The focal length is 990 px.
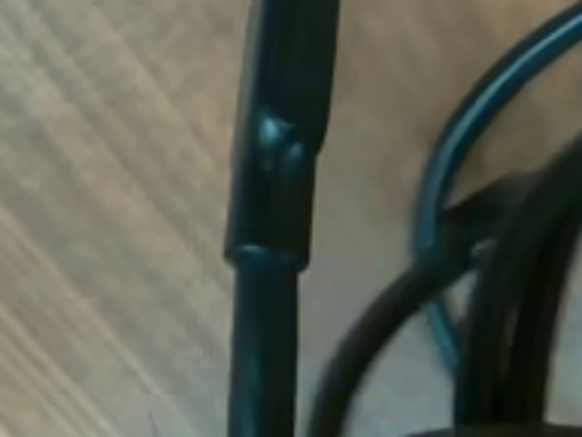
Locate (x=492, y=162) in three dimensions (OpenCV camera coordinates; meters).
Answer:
(0.034, -0.010, 0.171)

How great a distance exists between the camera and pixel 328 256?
178mm

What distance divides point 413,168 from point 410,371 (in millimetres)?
41

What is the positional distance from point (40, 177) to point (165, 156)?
23 millimetres

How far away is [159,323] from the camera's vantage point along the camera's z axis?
18.3cm

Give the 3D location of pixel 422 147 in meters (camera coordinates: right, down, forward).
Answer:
(0.022, -0.012, 0.171)

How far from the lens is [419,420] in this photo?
19.2 cm

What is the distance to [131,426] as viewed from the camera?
0.192m

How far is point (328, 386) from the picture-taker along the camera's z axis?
18.6 centimetres

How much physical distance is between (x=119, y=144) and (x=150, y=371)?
0.150ft

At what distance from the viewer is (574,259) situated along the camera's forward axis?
17.6 centimetres

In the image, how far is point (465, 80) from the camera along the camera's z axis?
6.55 inches

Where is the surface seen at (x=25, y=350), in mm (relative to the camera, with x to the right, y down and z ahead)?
(-50, 25, 185)

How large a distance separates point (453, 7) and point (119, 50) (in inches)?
2.19

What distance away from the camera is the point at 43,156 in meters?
0.170

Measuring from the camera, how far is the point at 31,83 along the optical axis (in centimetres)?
16.5
